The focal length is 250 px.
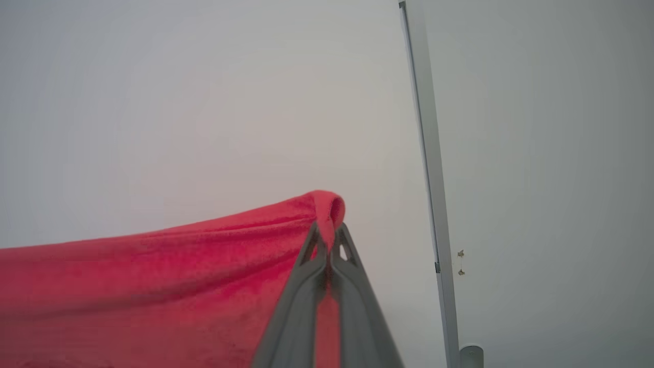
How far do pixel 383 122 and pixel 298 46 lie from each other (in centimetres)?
19.1

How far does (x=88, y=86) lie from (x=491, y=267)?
801 mm

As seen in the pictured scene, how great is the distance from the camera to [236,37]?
1.361 ft

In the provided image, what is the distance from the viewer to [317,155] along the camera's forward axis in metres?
0.443

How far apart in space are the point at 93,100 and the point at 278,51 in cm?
34.0

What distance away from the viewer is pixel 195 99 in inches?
16.97

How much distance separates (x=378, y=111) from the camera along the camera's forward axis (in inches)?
16.99

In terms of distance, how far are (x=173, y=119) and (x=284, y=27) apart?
24.6 cm

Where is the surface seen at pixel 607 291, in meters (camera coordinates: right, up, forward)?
(0.531, -0.202, 0.448)

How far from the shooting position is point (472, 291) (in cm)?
47.3

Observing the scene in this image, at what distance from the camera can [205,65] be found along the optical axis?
425mm

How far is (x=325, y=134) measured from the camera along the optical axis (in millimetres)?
438

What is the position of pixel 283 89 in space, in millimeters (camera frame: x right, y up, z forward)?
(-72, 159, 425)

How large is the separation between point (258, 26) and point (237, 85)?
0.102 metres

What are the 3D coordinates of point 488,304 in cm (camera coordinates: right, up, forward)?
(31.2, -23.3, 47.8)

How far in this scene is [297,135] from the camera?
0.437 m

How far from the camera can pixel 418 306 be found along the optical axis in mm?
461

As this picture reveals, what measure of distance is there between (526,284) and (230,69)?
26.16 inches
